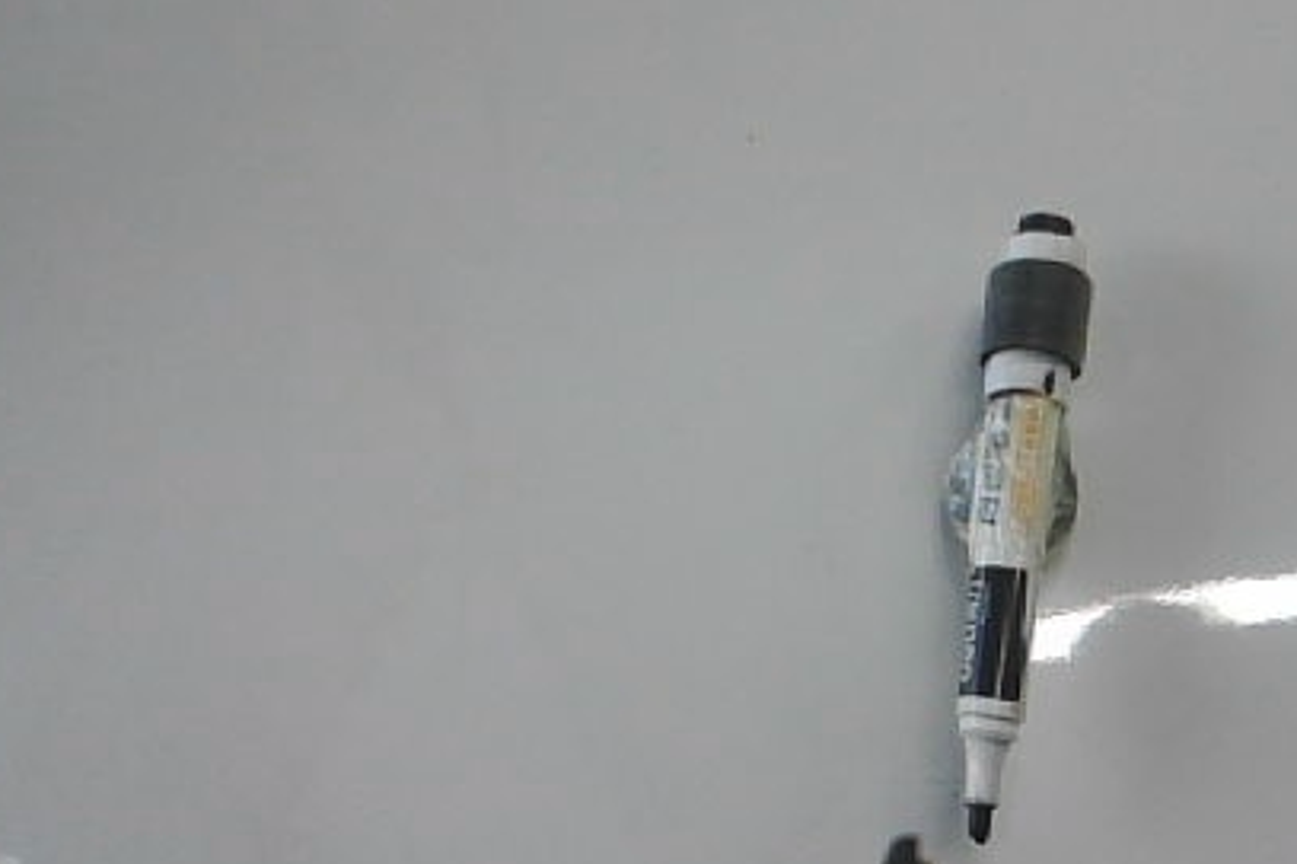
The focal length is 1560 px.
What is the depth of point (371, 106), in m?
0.377
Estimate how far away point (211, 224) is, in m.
0.375
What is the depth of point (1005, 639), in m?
0.332
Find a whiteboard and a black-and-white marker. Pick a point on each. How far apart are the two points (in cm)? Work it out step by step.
Whiteboard: at (336, 447), depth: about 36.8 cm
Black-and-white marker: at (1008, 511), depth: about 33.7 cm
Offset across the image: about 15.6 cm
Depth offset = 36.8 - 33.7 = 3.1 cm
Total distance = sqrt(offset across the image^2 + depth offset^2) = sqrt(15.6^2 + 3.1^2) = 15.9 cm
